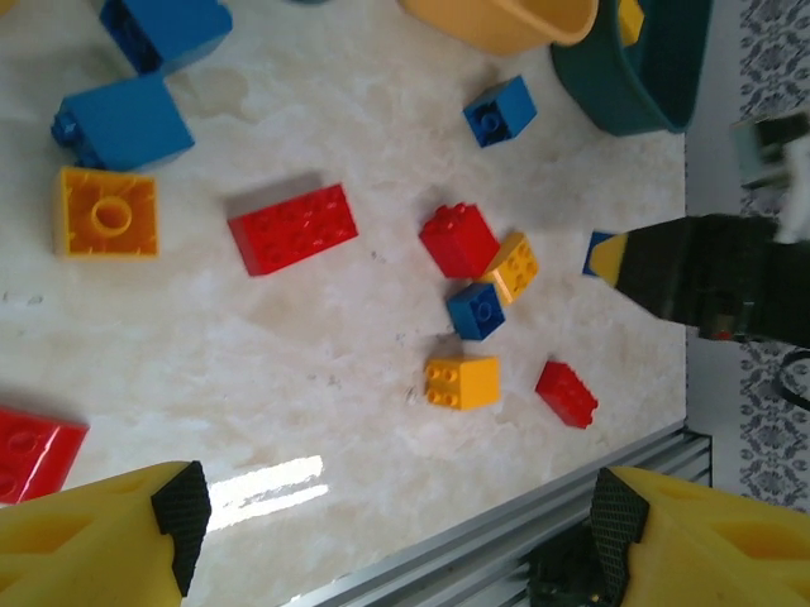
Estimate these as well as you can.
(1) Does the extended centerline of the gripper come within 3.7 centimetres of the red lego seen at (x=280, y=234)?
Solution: no
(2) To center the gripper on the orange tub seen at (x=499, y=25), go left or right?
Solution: right
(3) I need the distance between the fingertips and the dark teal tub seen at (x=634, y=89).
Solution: 41.7 centimetres
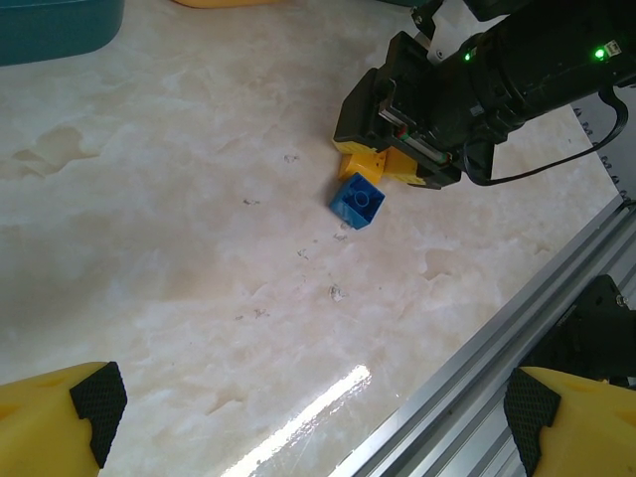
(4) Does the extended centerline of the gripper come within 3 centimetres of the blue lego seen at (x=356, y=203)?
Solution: no
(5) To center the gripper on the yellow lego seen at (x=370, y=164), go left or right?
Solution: right
